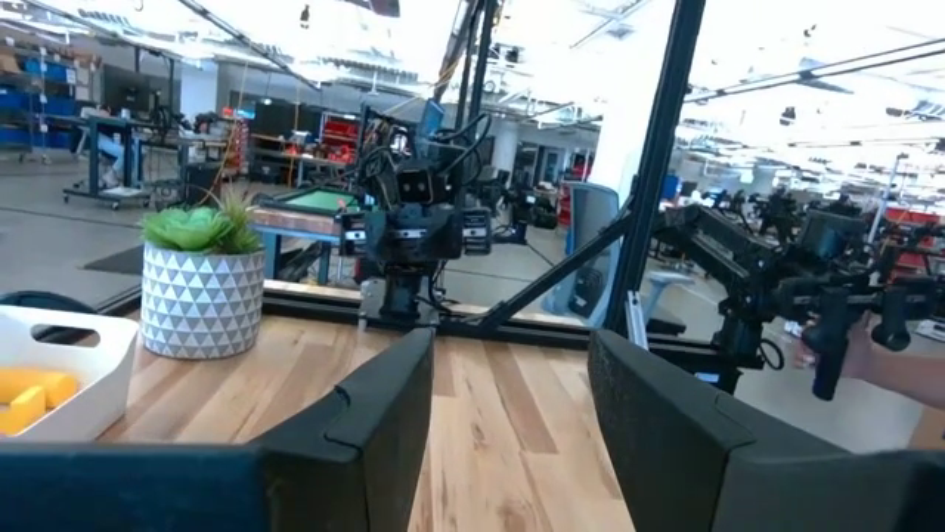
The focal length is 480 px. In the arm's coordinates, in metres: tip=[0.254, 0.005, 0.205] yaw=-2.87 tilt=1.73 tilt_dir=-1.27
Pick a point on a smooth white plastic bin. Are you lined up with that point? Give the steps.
Smooth white plastic bin: at (56, 423)
Where the gripper would land if it went straight down: below the image
Offset right in the image ≈ -0.289 m
Offset up in the image ≈ 0.207 m
Image right, in the arm's axes = (cos(yaw), sin(yaw)) = (cos(-2.87), sin(-2.87)) = (-0.963, -0.268)
Image up, in the arm's axes = (-sin(yaw), cos(yaw)) = (0.268, -0.963)
Move = offset right · image right + offset up · image up = -0.289 · (-0.963, -0.268) + 0.207 · (0.268, -0.963) = (0.334, -0.122) m
Target = tip + move = (0.254, 0.005) + (0.334, -0.122) = (0.588, -0.117) m
Distance to move = √(0.334² + (-0.122)²) = 0.356 m
Lined up (within 0.02 m)? 0.356 ≥ 0.02, so no
